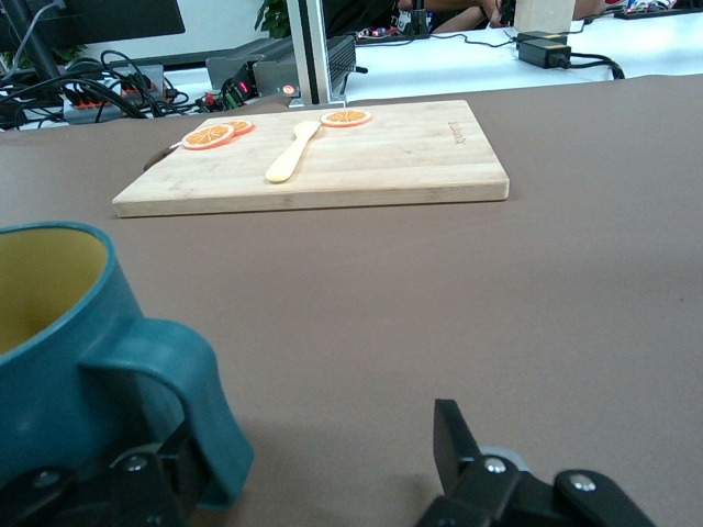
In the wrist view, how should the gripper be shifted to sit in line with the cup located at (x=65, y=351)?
6.1 cm to the left, 4.7 cm up
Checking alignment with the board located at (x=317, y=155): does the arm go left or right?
left
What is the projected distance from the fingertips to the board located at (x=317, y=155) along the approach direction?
25.4 cm
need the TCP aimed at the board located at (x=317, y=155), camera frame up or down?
up
